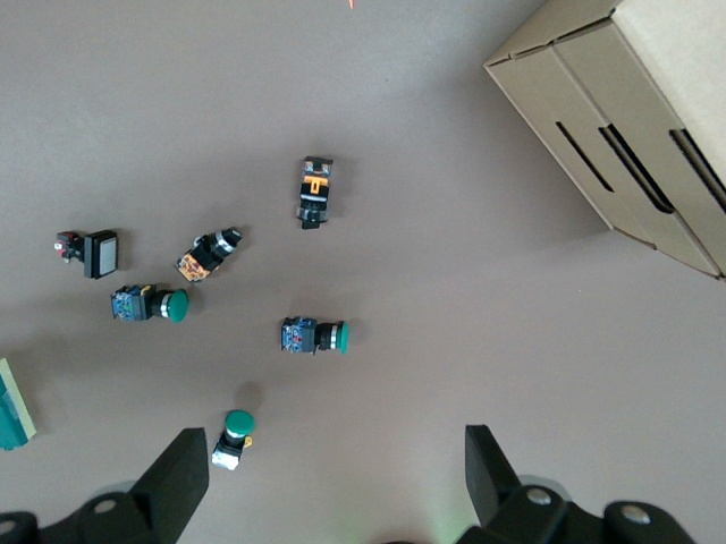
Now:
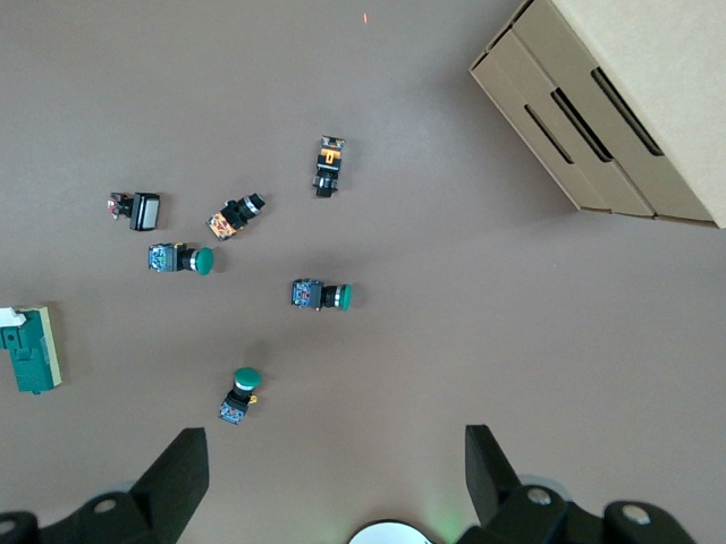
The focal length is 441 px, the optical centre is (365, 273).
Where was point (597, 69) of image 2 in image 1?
[681, 130]
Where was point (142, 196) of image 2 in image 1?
[94, 239]
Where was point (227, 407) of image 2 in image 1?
[220, 454]
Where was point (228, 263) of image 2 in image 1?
[205, 303]
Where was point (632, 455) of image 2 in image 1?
[652, 474]
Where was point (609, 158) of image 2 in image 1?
[670, 209]
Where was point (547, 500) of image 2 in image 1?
on the gripper
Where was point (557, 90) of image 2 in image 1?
[609, 126]
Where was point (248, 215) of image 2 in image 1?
[223, 255]
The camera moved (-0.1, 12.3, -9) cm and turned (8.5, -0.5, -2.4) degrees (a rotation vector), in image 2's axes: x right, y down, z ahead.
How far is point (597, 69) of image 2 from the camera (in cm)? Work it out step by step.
Same point in image 1: (681, 130)
Lens distortion: small
Without the rotation = (681, 130) rotated by (-8.5, 0.5, 2.4) degrees = (680, 212)
Disparity in y = 212 - 69 = 143 px
Pixels from centre = 212 - 273 = -61 px
Depth = (focal length * move down - pixels from centre * move ahead) / disparity = (441 * 12.3 - (-61) * (-9)) / 143 = (5424.3 - 549) / 143 = 4875.3 / 143 = 34.1 cm
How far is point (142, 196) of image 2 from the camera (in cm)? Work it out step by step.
Same point in image 1: (94, 239)
Lens distortion: small
Without the rotation = (94, 239) rotated by (-8.5, 0.5, 2.4) degrees = (100, 293)
Disparity in y = 293 - 196 = 97 px
Pixels from centre = 293 - 273 = 20 px
Depth = (focal length * move down - pixels from centre * move ahead) / disparity = (441 * 12.3 - 20 * (-9)) / 97 = (5424.3 - (-180)) / 97 = 5604.3 / 97 = 57.8 cm
